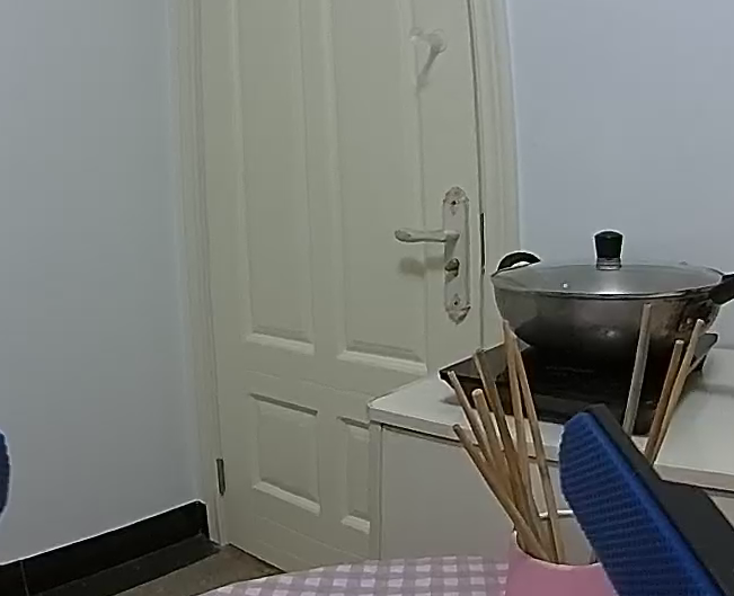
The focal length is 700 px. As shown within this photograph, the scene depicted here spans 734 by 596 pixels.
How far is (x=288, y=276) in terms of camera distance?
1635 mm

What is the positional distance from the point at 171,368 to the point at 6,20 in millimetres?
1025

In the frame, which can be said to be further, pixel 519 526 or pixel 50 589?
pixel 50 589

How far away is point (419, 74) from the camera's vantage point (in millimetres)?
1317

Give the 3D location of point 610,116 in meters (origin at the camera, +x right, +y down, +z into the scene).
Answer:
(0.411, -0.290, 1.086)

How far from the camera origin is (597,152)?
3.649 ft

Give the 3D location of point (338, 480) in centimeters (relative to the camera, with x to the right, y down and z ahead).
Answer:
(-6.0, 43.4, 162.1)

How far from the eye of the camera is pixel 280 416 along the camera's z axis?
1722 millimetres

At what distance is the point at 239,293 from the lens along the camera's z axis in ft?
5.775

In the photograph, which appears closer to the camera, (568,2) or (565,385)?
(565,385)

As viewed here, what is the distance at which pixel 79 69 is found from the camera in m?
1.578

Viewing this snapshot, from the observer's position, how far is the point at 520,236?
1232 mm

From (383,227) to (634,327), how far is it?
74.6cm

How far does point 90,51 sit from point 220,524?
137.1cm

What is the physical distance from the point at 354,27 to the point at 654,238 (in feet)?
2.498

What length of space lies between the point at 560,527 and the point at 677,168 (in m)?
0.761

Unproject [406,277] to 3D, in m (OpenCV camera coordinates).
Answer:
(0.080, -0.041, 1.416)

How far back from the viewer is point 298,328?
1.641 metres

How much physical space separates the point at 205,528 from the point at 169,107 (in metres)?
1.231

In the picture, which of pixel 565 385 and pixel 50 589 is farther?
pixel 50 589

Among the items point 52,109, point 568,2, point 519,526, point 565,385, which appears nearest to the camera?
point 519,526

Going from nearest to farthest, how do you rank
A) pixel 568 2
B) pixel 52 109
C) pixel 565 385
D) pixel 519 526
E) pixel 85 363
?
pixel 519 526, pixel 565 385, pixel 568 2, pixel 52 109, pixel 85 363

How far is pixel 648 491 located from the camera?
0.324ft
